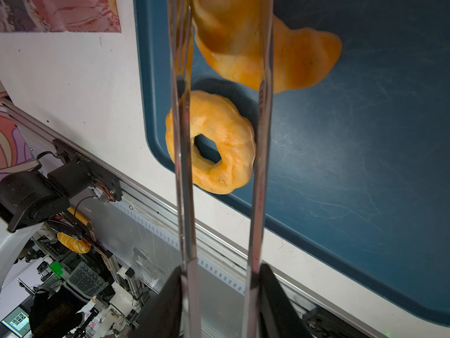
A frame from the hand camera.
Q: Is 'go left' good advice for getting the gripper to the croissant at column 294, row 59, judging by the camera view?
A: no
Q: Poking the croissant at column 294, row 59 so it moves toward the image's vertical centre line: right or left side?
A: right
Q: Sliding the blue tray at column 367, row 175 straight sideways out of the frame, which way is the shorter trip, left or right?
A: right
